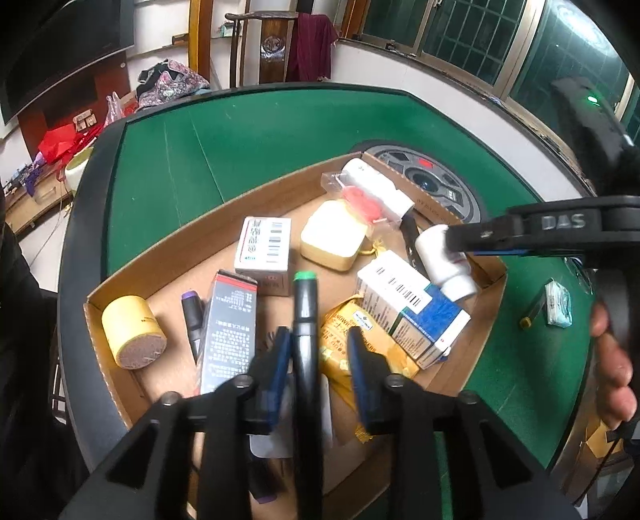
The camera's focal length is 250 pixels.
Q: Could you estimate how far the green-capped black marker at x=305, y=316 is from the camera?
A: 123 mm
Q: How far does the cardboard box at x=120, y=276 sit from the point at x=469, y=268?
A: 260 mm
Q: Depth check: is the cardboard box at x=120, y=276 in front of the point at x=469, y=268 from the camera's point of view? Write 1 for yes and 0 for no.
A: 1
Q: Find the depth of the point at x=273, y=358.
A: 97 mm
